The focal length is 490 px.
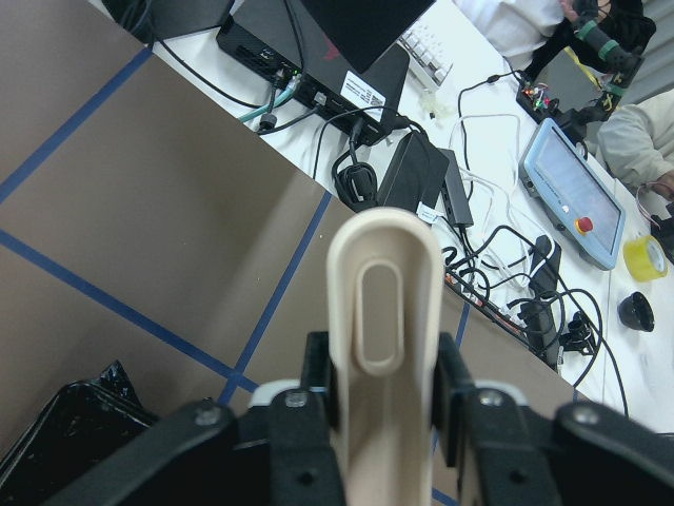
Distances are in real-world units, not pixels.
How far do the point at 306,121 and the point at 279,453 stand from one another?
62.5 cm

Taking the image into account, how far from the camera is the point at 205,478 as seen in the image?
0.097 m

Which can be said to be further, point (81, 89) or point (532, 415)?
point (81, 89)

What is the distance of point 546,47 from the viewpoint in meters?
1.483

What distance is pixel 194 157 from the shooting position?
48.8 cm

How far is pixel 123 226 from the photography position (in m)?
0.428

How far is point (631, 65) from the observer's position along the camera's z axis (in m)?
1.140

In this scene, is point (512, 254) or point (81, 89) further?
point (512, 254)

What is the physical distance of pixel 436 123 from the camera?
88.6cm

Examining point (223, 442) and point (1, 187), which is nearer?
point (223, 442)

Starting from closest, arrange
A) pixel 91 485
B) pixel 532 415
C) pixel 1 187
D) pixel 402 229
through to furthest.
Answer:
pixel 91 485, pixel 532 415, pixel 402 229, pixel 1 187

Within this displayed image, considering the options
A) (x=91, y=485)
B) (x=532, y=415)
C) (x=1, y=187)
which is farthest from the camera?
(x=1, y=187)

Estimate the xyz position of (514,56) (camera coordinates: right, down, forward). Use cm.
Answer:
(52.3, -59.0, 147.1)

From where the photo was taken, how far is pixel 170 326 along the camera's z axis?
0.425 metres

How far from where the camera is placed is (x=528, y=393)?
2.273 feet

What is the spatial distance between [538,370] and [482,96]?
0.590m

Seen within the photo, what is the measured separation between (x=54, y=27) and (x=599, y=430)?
529 mm

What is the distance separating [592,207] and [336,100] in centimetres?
76.3

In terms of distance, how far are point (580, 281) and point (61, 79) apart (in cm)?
101.7

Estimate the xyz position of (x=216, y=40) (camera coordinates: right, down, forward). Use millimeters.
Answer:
(-159, -267, 617)

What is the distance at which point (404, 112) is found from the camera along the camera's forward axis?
0.835m

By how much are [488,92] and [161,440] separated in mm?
1090

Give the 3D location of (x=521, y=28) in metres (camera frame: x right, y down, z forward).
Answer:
(0.517, -0.638, 1.395)
